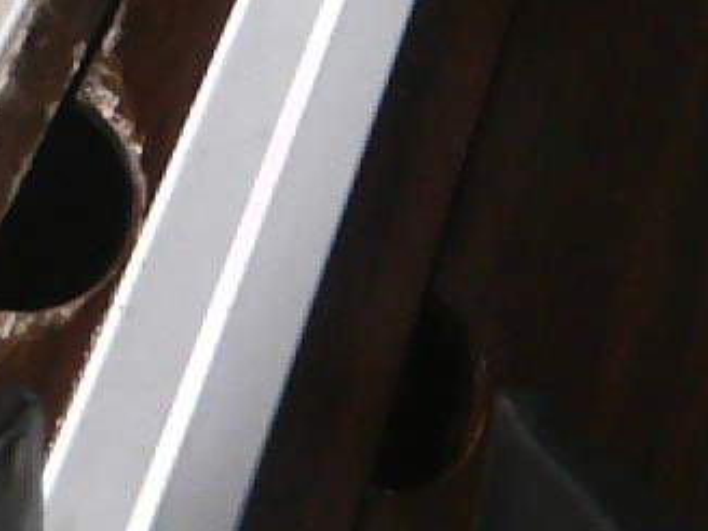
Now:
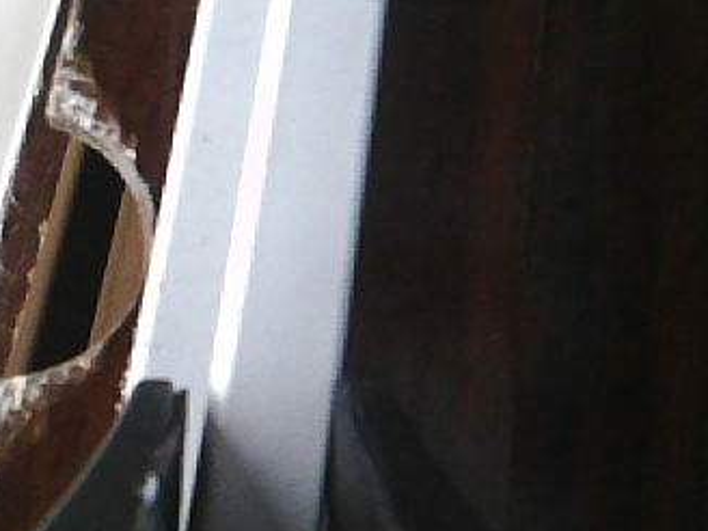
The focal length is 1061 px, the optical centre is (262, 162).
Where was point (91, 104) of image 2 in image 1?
moved
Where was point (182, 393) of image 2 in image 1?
moved
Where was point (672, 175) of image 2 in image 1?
out of view
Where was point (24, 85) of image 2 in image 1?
out of view
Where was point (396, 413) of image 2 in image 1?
on the gripper
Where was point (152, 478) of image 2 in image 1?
on the gripper
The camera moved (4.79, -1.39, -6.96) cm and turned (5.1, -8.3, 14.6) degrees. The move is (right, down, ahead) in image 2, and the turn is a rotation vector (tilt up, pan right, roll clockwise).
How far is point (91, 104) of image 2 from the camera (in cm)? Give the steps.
In image 1: it moved, so can't triangulate
Estimated depth ≈ 15.6 cm
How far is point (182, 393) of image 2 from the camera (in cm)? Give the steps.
In image 1: it moved, so can't triangulate
Estimated depth ≈ 11.1 cm
